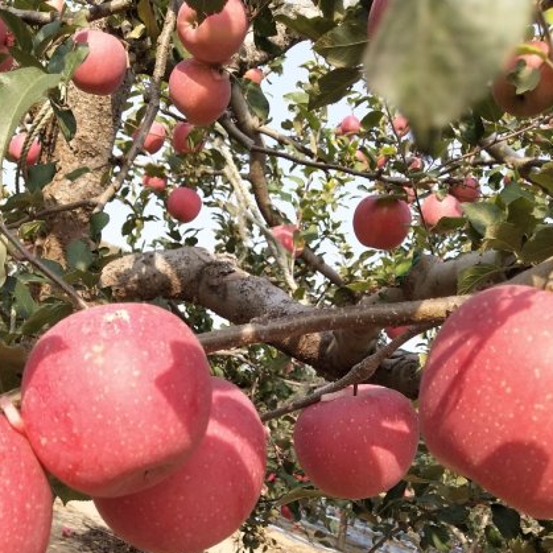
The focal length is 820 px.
Q1. Do you know how wide the small twig at x=351, y=376 is?
A1. 0.3 in

Q2. What distance separates the small twig at x=351, y=376 from the camera?
Options: 4.8 in | 2.7 in | 8.6 in | 15.5 in
A2. 15.5 in

